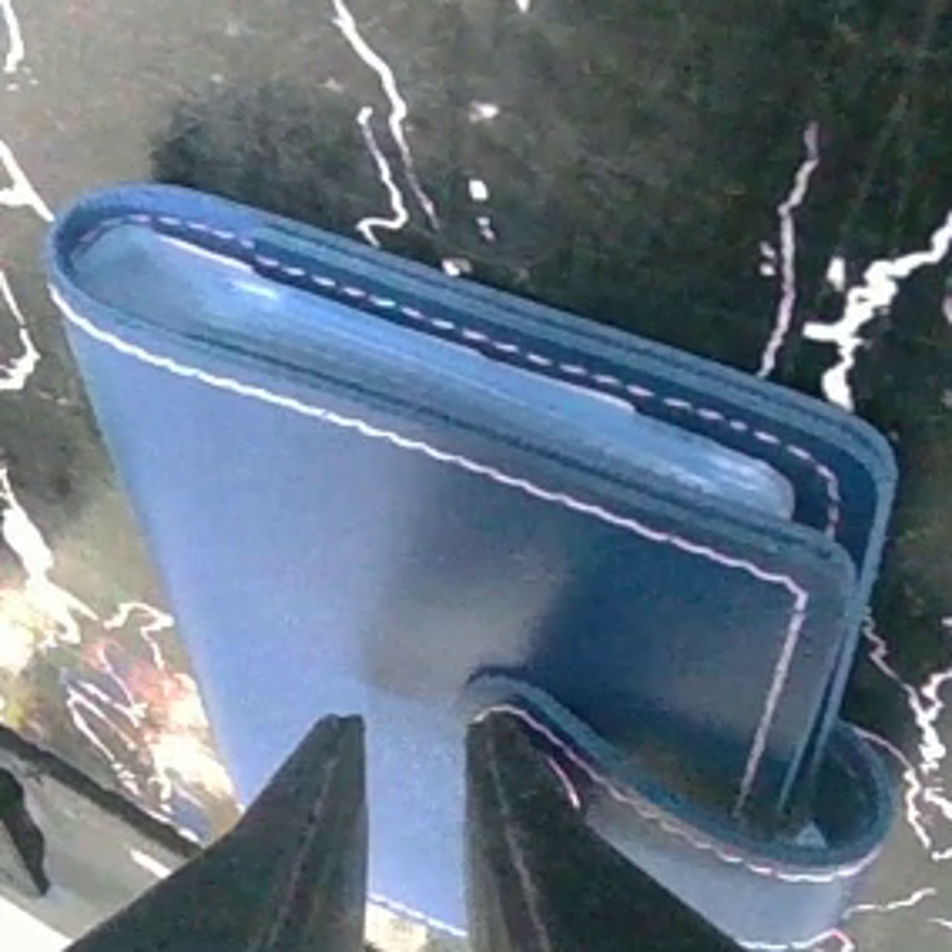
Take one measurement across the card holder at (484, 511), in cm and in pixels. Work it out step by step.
Physical size ~ 7.7 cm
Opposite edges: (130, 496), (877, 745)
Size in pixels = sqrt((877 - 130)**2 + (745 - 496)**2) = 787 px
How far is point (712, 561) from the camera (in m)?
0.111
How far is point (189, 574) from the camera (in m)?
0.155
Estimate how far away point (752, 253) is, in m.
0.103
